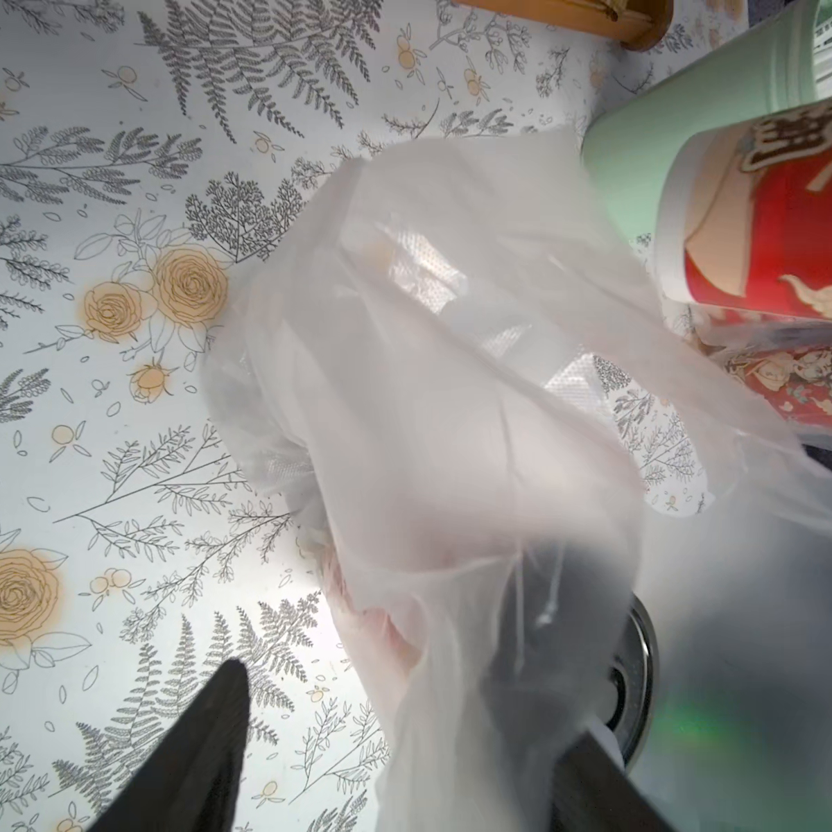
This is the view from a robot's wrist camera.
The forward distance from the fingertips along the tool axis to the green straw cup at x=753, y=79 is 28.7 centimetres.
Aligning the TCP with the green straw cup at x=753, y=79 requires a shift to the right.
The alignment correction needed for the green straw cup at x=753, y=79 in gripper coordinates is 24.1 centimetres right and 13.2 centimetres up.
